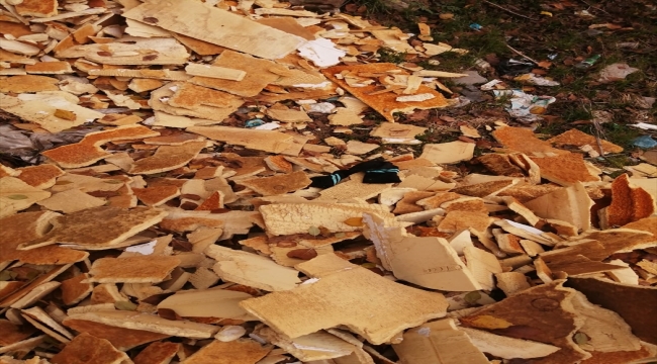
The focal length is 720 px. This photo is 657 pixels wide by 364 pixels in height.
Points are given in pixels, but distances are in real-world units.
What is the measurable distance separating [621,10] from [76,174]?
583 cm

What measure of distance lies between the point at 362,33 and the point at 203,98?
211cm

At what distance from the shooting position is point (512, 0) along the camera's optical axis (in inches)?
297

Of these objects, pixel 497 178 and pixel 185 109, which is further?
pixel 185 109

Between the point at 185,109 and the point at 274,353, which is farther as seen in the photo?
the point at 185,109

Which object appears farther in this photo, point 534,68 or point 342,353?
point 534,68

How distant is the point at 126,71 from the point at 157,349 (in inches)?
126

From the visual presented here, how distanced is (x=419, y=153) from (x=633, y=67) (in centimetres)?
264

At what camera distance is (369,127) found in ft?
17.4

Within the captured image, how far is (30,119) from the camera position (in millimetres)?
4785

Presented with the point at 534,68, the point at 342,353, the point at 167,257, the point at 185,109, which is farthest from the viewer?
the point at 534,68

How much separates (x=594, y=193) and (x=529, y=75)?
260 cm

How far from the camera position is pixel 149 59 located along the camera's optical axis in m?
5.53

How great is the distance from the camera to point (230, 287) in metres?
2.94

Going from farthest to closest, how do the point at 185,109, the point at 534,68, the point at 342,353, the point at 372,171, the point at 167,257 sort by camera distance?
the point at 534,68, the point at 185,109, the point at 372,171, the point at 167,257, the point at 342,353

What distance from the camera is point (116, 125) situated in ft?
16.0

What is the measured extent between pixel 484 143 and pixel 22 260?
3219mm

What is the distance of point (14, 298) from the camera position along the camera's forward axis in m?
2.88

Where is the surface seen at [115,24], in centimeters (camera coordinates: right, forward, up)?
(-173, 586, 128)

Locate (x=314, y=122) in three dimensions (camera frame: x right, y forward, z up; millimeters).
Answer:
(-100, 5273, 432)

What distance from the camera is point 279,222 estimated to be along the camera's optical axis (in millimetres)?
3295

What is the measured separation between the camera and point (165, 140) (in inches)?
185

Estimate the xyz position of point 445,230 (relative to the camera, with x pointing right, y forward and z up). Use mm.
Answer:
(537, 3320, -221)
